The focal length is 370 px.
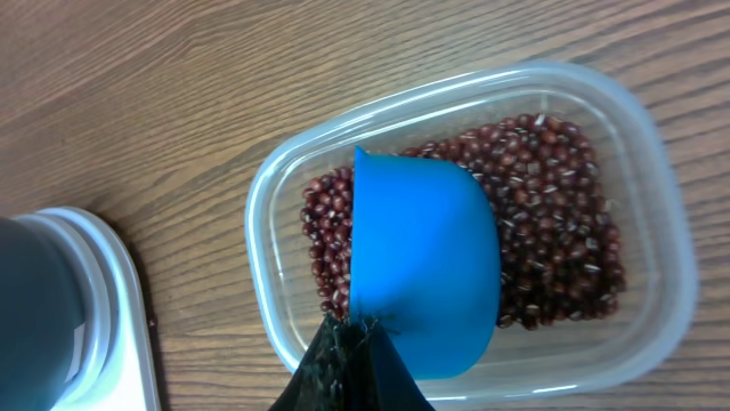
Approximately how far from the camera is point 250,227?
0.16 metres

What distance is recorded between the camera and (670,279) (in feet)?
0.38

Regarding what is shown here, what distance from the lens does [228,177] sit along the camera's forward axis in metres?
0.25

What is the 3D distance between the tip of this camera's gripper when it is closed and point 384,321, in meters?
0.01

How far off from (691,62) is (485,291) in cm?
15.8

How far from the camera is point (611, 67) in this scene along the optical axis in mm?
178

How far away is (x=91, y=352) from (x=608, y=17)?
0.36 metres

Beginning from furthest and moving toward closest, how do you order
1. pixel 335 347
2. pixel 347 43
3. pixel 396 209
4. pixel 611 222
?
1. pixel 347 43
2. pixel 611 222
3. pixel 396 209
4. pixel 335 347

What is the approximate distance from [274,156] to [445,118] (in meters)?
0.07

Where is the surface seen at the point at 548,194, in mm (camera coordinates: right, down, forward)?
(78, -4, 154)

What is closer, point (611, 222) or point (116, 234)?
point (611, 222)

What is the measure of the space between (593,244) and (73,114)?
1.250 ft

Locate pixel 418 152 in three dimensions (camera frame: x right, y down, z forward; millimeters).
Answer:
(27, -25, 178)

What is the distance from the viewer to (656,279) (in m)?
0.12

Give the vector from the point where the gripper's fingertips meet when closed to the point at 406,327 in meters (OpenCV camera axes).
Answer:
(0.013, 0.000, 0.009)

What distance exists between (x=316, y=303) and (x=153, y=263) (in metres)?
0.17

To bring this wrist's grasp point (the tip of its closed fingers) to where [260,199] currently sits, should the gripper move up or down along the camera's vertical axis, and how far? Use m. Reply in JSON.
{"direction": "up", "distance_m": 0.037}

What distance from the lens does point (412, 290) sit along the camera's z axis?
10.4 centimetres

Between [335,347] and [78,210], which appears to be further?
[78,210]

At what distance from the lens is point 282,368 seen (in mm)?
243

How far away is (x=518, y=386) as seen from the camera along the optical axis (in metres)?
0.13

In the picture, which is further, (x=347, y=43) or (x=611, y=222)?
(x=347, y=43)

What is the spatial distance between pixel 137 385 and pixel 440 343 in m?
0.25

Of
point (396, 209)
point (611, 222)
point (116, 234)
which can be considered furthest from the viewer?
point (116, 234)

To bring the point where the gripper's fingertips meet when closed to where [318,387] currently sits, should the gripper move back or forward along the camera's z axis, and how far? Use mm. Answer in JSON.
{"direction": "back", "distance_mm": 35}

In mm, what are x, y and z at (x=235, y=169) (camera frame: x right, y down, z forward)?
(-86, -23, 253)

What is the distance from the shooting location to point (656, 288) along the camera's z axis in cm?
11.9
